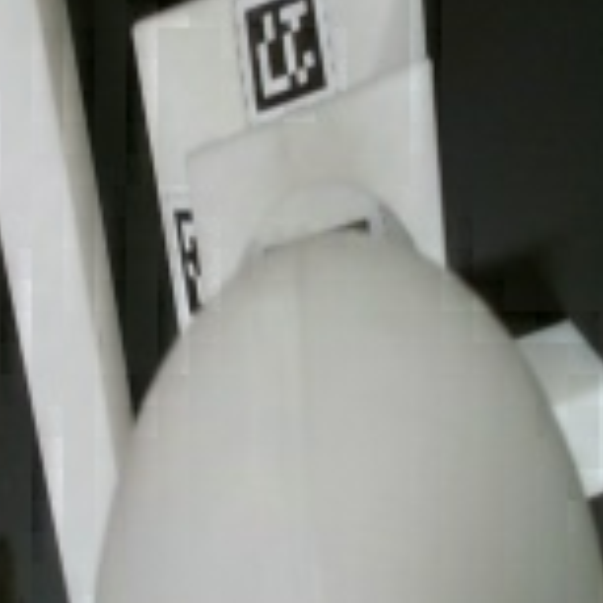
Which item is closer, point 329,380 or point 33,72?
point 329,380

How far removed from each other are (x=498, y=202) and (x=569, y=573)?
0.160m

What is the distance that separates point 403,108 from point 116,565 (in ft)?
0.310

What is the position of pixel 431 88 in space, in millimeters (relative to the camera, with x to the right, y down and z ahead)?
(29, -27, 141)

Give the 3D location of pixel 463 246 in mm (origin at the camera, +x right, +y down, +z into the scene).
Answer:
(55, -11, 215)

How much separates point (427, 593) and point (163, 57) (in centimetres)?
14.5

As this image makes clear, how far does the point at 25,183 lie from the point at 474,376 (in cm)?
13.8

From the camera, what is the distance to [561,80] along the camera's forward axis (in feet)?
0.685

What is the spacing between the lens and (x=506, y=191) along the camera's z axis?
0.214 m

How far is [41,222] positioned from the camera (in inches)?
6.55

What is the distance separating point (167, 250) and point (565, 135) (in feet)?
0.437

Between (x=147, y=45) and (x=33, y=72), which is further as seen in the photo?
(x=147, y=45)

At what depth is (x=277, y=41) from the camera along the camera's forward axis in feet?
0.587

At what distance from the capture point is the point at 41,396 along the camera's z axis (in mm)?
176

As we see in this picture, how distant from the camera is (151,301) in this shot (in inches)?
8.08

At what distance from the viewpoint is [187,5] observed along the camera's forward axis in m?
0.181

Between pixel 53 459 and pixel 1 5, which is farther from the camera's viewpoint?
pixel 53 459

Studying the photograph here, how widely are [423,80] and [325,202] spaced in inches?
1.05

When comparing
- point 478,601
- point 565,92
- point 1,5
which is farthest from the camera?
point 565,92

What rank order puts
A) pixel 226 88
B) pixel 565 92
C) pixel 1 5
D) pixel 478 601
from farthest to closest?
1. pixel 565 92
2. pixel 226 88
3. pixel 1 5
4. pixel 478 601

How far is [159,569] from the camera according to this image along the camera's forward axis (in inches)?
2.36

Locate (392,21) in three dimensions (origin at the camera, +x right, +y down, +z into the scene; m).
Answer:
(0.027, -0.047, 0.188)

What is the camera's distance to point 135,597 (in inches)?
2.41
